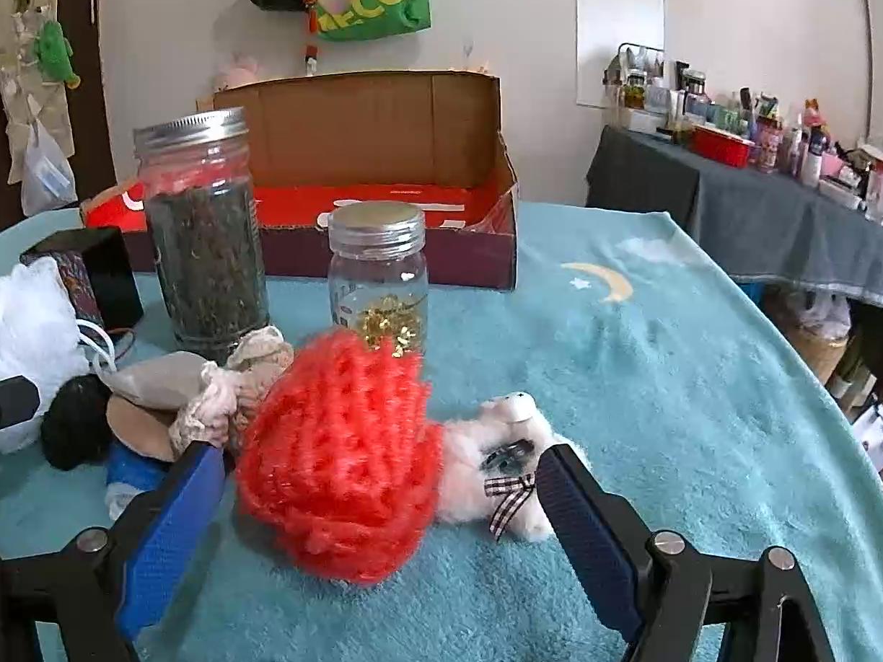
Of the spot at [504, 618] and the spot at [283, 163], the spot at [504, 618] is lower.
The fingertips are 1.3 inches off the work surface.
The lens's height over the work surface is 5.2 inches.
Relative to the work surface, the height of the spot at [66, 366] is 1.4 inches.
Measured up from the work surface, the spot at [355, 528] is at 1.5 inches.
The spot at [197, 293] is 1.6 inches above the work surface.
